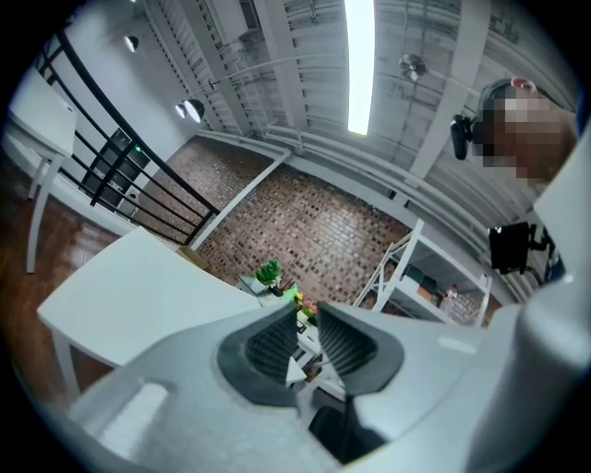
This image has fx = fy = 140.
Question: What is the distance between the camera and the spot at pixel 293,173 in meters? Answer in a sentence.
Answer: The camera depth at the spot at pixel 293,173 is 2.10 metres.

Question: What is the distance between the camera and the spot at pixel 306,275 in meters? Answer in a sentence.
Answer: The camera depth at the spot at pixel 306,275 is 1.50 metres.

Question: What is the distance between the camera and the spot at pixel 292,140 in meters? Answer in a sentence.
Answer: The camera depth at the spot at pixel 292,140 is 1.91 metres.

